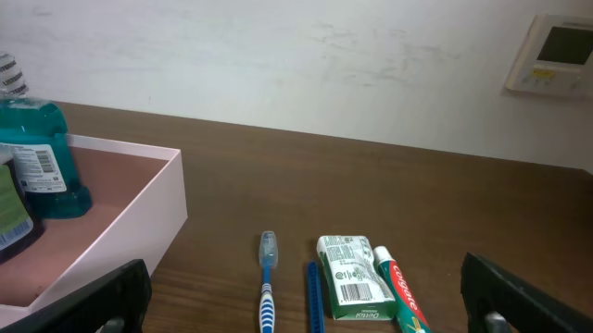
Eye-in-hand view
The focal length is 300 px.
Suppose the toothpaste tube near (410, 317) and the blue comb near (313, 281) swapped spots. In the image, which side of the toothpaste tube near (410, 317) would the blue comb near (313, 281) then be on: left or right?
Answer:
Right
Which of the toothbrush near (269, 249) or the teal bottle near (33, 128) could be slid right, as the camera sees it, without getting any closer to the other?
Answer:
The toothbrush
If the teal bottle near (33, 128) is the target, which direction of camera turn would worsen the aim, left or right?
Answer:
Right
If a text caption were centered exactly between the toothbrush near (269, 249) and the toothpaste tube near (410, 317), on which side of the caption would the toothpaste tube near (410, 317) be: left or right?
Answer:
Right
